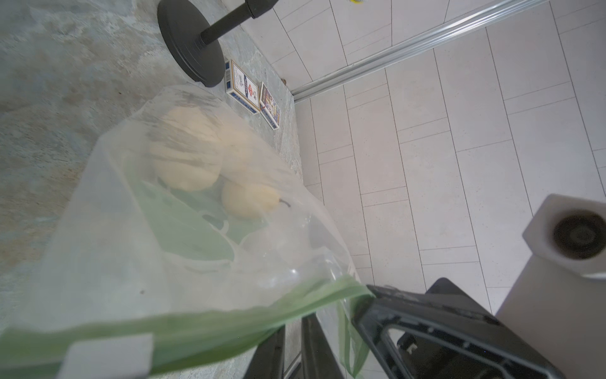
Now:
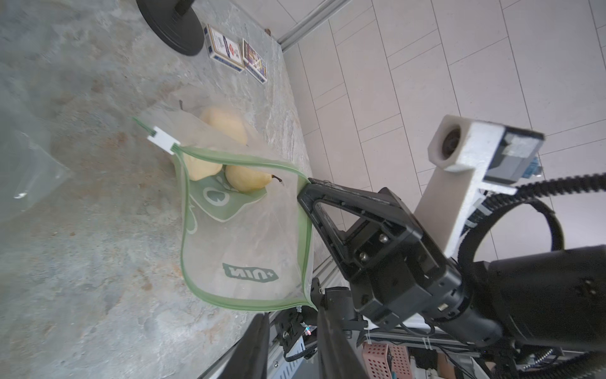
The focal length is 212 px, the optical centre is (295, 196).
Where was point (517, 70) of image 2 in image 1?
[521, 171]
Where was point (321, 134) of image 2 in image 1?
[321, 189]
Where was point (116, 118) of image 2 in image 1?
[89, 143]
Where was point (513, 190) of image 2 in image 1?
moved
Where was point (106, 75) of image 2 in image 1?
[92, 85]
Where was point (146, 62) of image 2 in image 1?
[151, 82]
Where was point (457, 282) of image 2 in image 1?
moved
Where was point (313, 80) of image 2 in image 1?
[320, 135]
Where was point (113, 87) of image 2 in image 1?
[97, 102]
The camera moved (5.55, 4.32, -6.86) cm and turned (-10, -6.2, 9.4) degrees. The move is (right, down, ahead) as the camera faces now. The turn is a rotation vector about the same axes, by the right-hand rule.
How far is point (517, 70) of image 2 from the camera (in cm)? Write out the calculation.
Match in image 1: (521, 171)
Lens distortion: small, but non-square pixels can throw off triangulation
Depth: about 49.3 cm
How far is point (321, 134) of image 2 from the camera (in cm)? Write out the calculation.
Match in image 1: (321, 189)
Lens distortion: small
Corrected for the turn = (321, 189) rotated by (10, 6.2, -9.4) degrees = (341, 145)
Shift in x = 341 - 321 = 20 px
Pixels from centre = 341 - 295 = 46 px
Depth = (focal length * move right - pixels from centre * move ahead) / shift = (212 * 5.55 - 46 * (-6.86)) / 20 = (1176.6 - (-315.56)) / 20 = 1492.16 / 20 = 74.6 cm
